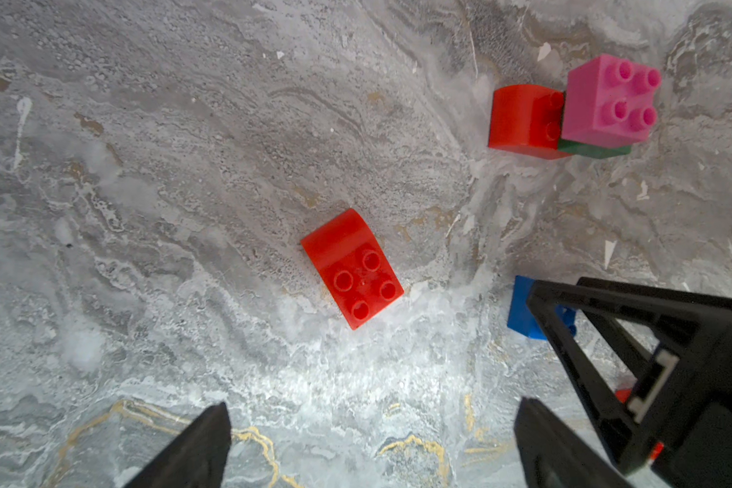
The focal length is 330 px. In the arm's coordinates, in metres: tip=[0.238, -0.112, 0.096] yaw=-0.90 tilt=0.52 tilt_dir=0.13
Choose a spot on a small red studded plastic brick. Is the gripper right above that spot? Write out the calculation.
Small red studded plastic brick: at (344, 252)
Spot straight below the gripper: (330, 328)
Error right in the picture ≈ 0.004 m
Error up in the picture ≈ 0.039 m
Picture right, in the arm's axes = (cos(yaw), sin(yaw)) = (cos(-0.90), sin(-0.90)) = (0.622, -0.783)
Picture up, in the arm's axes = (-sin(yaw), cos(yaw)) = (0.783, 0.622)
Move = error right · picture right + error up · picture up = 0.004 · (0.622, -0.783) + 0.039 · (0.783, 0.622) = (0.033, 0.021) m
New position = tip + move = (0.238, -0.112) + (0.033, 0.021) = (0.271, -0.091) m
Length of the move = √(0.033² + 0.021²) = 0.039 m
Lined up (within 0.02 m)? 0.039 ≥ 0.02, so no
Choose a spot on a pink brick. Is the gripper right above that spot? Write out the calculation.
Pink brick: at (612, 115)
Spot straight below the gripper: (330, 328)
Error right in the picture ≈ 0.112 m
Error up in the picture ≈ 0.094 m
Picture right, in the arm's axes = (cos(yaw), sin(yaw)) = (cos(-0.90), sin(-0.90)) = (0.622, -0.783)
Picture up, in the arm's axes = (-sin(yaw), cos(yaw)) = (0.783, 0.622)
Move = error right · picture right + error up · picture up = 0.112 · (0.622, -0.783) + 0.094 · (0.783, 0.622) = (0.143, -0.029) m
New position = tip + move = (0.238, -0.112) + (0.143, -0.029) = (0.381, -0.141) m
Length of the move = √(0.143² + (-0.029)²) = 0.146 m
Lined up (within 0.02 m)? 0.146 ≥ 0.02, so no
